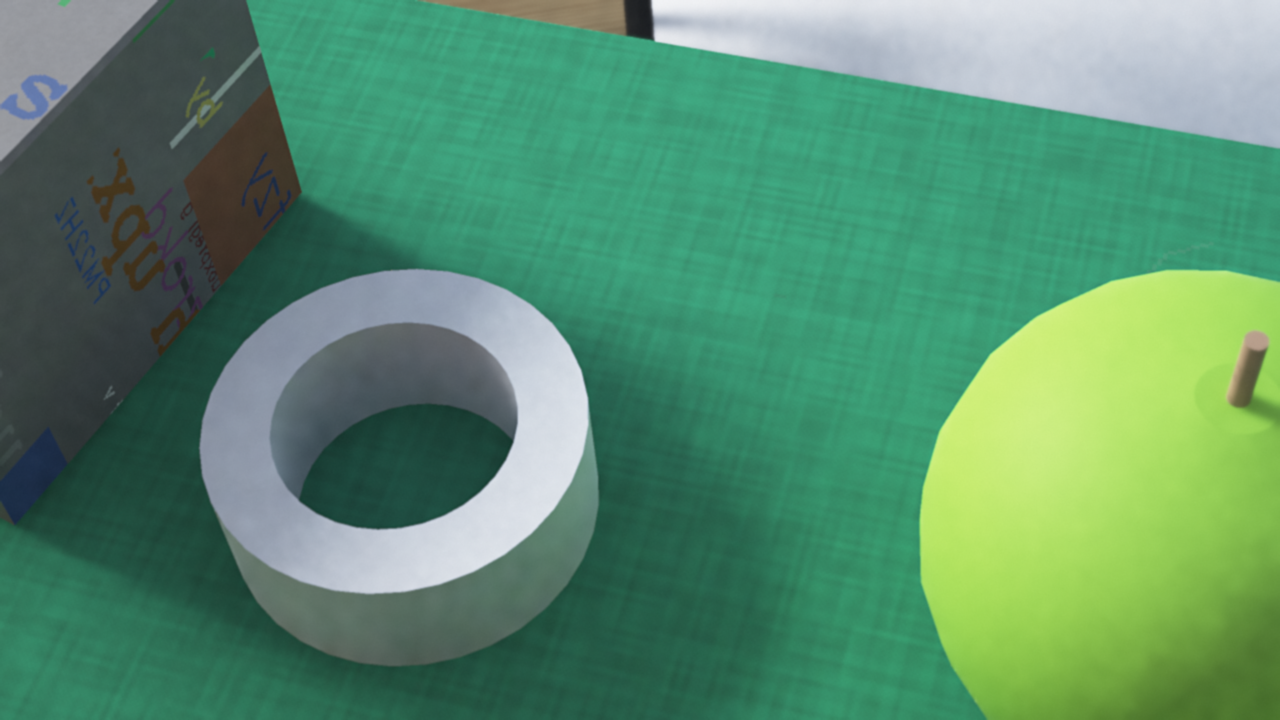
The extra depth of the spot at (906, 32) over the spot at (815, 217) is 1106mm.
The spot at (1188, 641) sits 207mm from the camera.
Of the spot at (909, 366) and the spot at (1104, 302), the shallower in depth is the spot at (1104, 302).
Of the spot at (302, 240) and the spot at (1057, 558), the lower depth value goes to the spot at (1057, 558).
